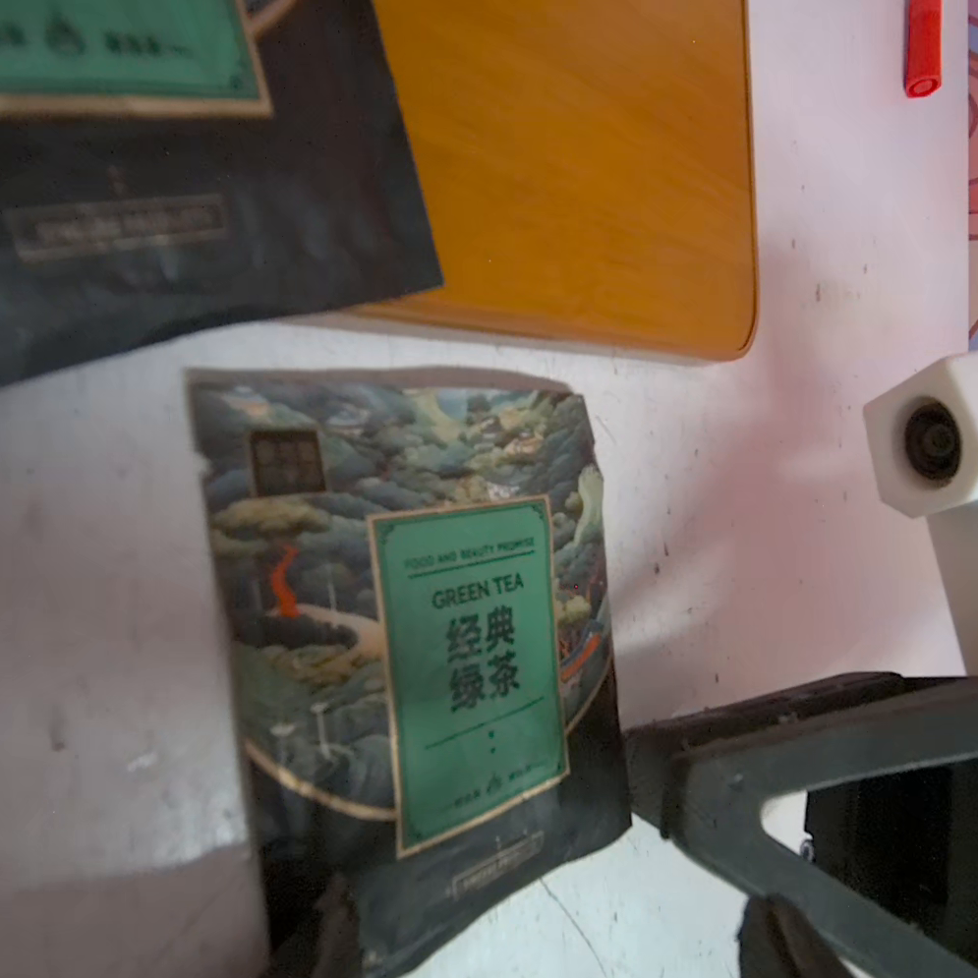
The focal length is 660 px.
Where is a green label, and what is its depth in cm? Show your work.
Pixel: (464, 567)
Edges: (459, 510), (486, 816)
Span in the image = √((486 - 459)² + (816 - 510)²) = 307 px
Real span ≈ 5.0 cm
Distance from the camera = focal length · real span / span in the image = 660 · 5.0 / 307 = 10.7 cm
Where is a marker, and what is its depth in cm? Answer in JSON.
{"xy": [916, 51], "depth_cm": 32.7}
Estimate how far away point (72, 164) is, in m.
0.060
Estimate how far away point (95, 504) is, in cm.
7.5
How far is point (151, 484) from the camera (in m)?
0.079
